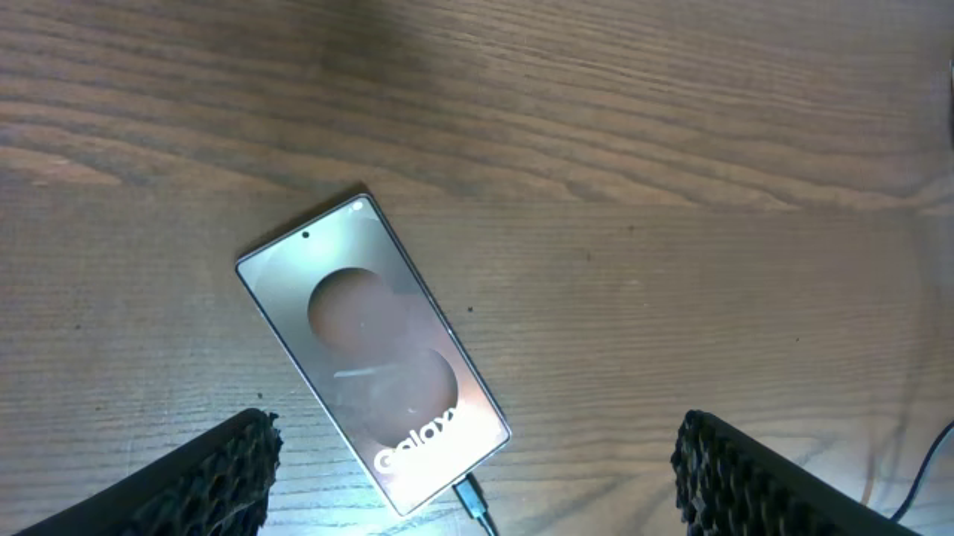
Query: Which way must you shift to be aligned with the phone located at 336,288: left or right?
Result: Left, that's it.
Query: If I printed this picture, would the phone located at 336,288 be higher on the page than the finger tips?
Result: Yes.
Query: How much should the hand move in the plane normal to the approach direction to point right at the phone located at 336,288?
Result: You'd move 3.0 in to the left and 2.0 in down.
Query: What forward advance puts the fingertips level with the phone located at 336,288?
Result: About 6.1 in.
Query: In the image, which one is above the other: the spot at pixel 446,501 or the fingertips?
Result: In the image, the fingertips are above the spot at pixel 446,501.
